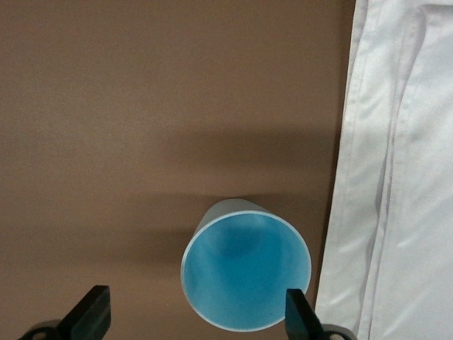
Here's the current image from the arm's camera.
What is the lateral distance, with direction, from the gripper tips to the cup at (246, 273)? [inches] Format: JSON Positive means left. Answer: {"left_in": -1.3}
